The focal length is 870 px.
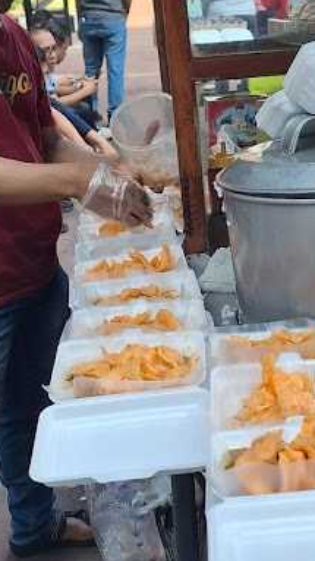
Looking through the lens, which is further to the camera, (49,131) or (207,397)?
(49,131)

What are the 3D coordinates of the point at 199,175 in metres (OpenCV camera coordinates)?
(0.15, -0.38, 3.11)

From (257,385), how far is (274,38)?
5.73ft

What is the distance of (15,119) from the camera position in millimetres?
2476

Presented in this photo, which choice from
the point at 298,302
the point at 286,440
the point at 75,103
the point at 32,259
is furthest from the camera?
the point at 75,103

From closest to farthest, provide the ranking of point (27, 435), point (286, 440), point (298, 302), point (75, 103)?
point (286, 440)
point (298, 302)
point (27, 435)
point (75, 103)

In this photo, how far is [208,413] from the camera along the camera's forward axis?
5.59ft

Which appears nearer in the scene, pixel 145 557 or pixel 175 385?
pixel 175 385

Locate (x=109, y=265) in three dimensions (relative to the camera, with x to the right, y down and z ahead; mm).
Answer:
(-146, -48, 2702)

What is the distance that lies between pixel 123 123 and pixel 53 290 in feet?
2.63

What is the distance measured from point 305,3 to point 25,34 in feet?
3.50

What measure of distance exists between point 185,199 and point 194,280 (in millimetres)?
695

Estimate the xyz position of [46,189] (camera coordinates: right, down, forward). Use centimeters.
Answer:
(-27, -22, 213)

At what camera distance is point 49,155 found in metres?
2.88

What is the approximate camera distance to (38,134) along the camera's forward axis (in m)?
2.77

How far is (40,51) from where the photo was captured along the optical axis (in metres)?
6.90

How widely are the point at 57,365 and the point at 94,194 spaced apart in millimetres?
432

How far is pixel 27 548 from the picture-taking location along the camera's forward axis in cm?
337

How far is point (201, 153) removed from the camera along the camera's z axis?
10.3 ft

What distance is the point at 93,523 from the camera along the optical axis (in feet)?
11.0

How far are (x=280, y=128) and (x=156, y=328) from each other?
65 centimetres

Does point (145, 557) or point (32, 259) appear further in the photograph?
point (145, 557)

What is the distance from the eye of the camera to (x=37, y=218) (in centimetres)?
256
